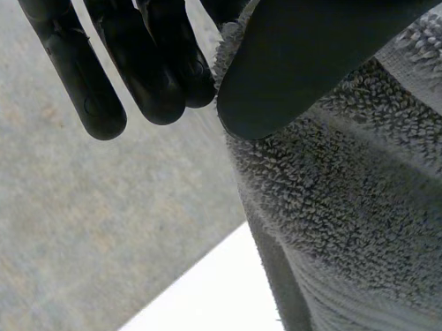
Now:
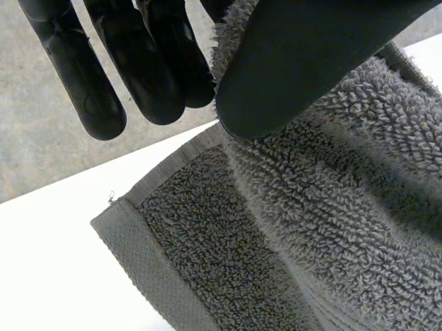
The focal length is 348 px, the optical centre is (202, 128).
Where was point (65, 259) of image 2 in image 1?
out of view
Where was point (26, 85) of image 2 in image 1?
[61, 248]
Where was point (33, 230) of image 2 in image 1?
out of view
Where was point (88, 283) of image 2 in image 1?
out of view
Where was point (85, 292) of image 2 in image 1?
out of view
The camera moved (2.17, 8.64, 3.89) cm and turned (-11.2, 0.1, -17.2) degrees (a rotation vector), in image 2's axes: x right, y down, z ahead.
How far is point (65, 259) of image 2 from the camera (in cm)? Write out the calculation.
In image 1: out of view, so can't triangulate
Depth by eye ≈ 36.0 cm
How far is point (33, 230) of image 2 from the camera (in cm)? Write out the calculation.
In image 1: out of view, so can't triangulate
Depth by eye ≈ 46.6 cm
